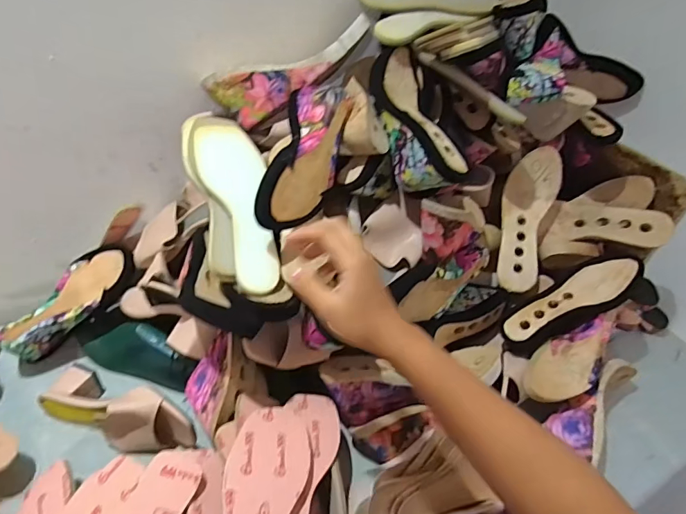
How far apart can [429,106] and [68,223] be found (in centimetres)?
58.1

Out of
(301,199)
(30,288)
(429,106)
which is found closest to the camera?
(301,199)

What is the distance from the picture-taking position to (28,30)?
61.4 centimetres

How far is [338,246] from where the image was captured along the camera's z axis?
0.364m

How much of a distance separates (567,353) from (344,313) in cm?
43.0

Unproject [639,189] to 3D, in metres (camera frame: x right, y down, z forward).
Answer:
(0.516, -0.118, 0.758)

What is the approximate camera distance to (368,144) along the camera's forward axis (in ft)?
1.808

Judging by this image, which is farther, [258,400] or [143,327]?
[143,327]

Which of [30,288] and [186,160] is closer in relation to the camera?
[186,160]

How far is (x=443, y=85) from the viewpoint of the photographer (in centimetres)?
66.5

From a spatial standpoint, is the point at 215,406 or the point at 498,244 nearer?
the point at 215,406

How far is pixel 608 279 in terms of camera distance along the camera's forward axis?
664 mm

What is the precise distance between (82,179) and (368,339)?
0.561m

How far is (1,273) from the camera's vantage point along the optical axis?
0.699 m

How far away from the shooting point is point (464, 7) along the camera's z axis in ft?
2.729

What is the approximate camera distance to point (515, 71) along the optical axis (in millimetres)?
669

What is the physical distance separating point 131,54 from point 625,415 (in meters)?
0.983

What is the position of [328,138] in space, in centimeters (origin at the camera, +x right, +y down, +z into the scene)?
(-1.9, -14.8, 54.2)

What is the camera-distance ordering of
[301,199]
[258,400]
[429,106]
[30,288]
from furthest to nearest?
[30,288] → [429,106] → [258,400] → [301,199]

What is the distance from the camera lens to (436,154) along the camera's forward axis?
0.522 metres

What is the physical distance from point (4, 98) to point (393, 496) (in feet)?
2.310

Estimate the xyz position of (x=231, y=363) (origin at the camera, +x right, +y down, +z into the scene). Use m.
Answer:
(-0.141, 0.135, 0.551)

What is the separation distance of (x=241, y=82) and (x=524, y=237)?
505 millimetres
